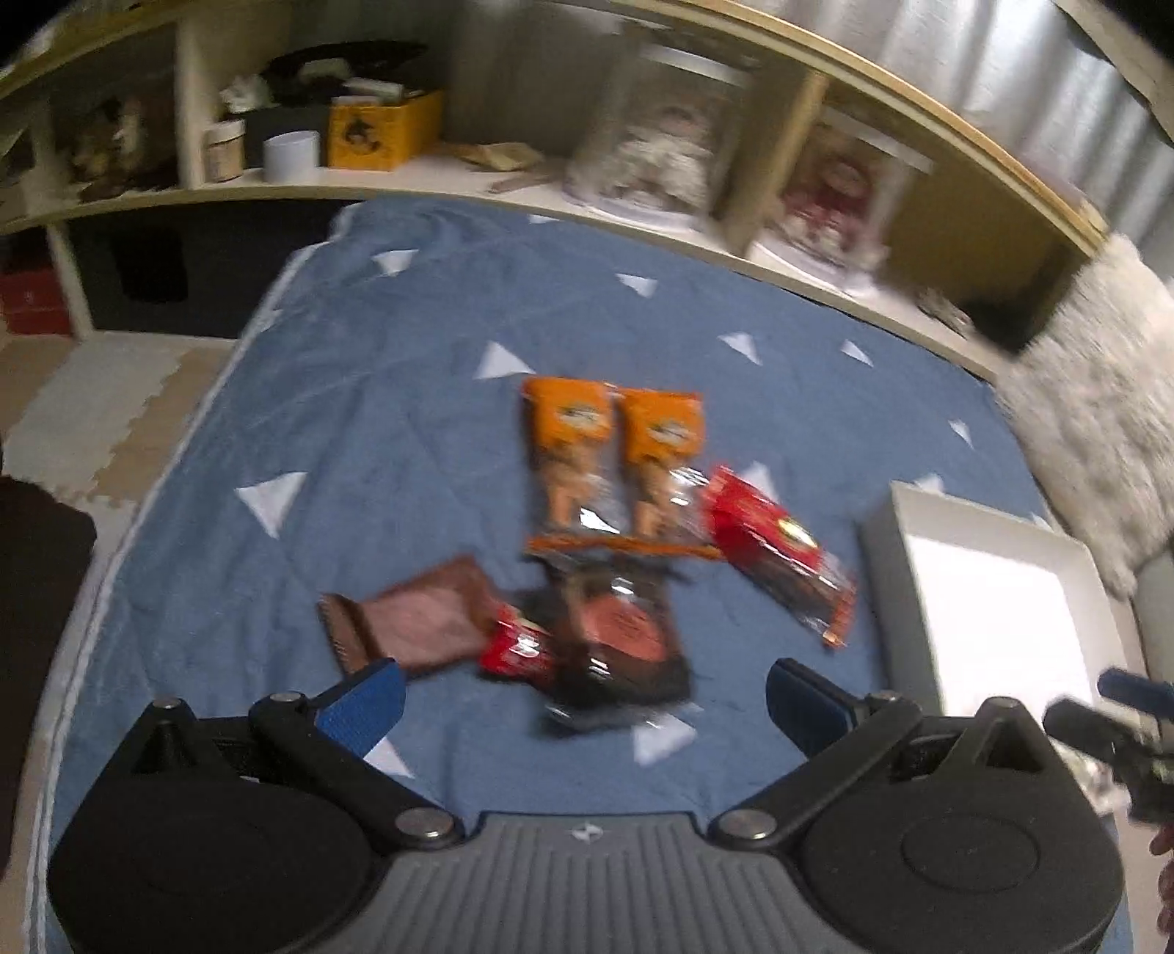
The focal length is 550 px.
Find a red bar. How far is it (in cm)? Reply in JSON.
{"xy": [781, 550], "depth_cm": 33.0}
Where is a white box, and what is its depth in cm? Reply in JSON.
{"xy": [983, 587], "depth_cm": 39.6}
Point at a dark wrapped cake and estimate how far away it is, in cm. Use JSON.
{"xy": [624, 646], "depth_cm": 25.2}
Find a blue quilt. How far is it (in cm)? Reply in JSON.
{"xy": [411, 381], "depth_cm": 33.8}
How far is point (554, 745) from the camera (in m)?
0.251
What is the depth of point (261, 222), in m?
0.526
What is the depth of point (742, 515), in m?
0.334
